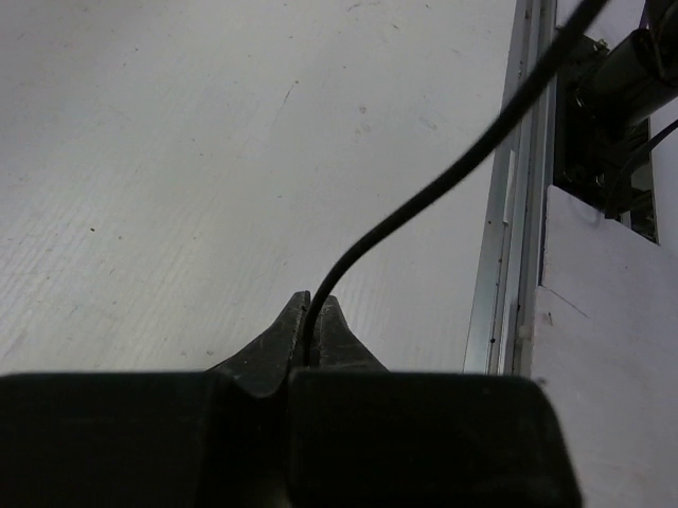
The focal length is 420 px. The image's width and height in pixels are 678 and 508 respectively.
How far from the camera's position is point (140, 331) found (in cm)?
19.1

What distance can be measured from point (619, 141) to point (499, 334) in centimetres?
23.6

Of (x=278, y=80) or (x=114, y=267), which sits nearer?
(x=114, y=267)

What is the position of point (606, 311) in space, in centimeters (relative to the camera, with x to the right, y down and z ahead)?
(19.3, 3.8, 28.8)

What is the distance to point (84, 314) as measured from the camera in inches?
7.32

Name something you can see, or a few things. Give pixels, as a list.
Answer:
- thin black cord (424, 202)

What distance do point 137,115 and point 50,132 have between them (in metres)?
0.044

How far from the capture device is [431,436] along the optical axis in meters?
0.031

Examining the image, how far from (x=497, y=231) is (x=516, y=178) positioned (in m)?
0.064

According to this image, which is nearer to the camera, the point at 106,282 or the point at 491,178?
the point at 106,282

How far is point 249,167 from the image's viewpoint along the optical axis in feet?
0.793

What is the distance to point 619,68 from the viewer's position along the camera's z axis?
0.325m

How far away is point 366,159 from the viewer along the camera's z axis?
27.2 centimetres

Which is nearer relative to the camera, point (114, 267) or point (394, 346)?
point (114, 267)

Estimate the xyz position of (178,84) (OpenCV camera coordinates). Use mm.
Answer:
(-92, -105, 248)

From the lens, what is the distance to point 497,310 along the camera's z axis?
26.5 centimetres

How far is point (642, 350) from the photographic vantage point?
0.286 metres

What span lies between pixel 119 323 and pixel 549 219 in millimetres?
287
